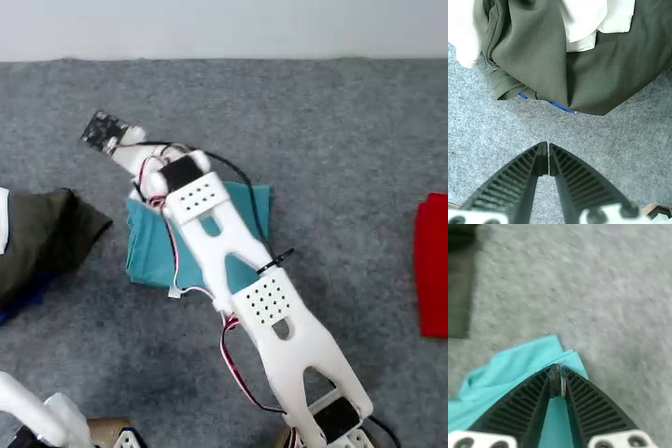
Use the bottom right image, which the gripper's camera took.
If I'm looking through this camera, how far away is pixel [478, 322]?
13.6 centimetres

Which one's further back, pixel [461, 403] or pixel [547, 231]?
Pixel [547, 231]

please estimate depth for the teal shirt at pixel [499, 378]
12.8 centimetres

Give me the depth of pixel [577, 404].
9.7 centimetres

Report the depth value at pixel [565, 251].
14.9 centimetres

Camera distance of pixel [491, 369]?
13.0 centimetres

